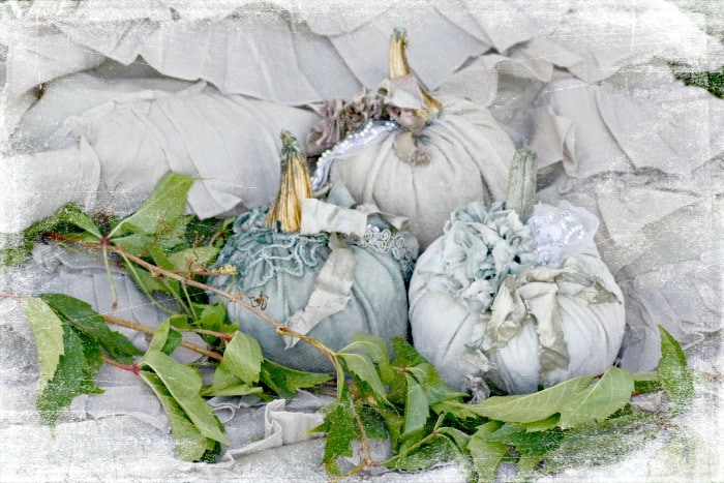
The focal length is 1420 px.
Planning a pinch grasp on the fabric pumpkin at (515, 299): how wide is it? To fit around the fabric pumpkin at (515, 299), the fingers should spread 13 cm.
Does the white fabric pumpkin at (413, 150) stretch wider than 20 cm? No
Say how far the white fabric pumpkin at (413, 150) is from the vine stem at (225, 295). The straight-line distance between the white fabric pumpkin at (413, 150) and the vine stem at (225, 295) is 17 cm.
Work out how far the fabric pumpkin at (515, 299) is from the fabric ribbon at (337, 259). distance from the fabric pumpkin at (515, 299) to the fabric ribbon at (337, 259) is roughly 12 cm
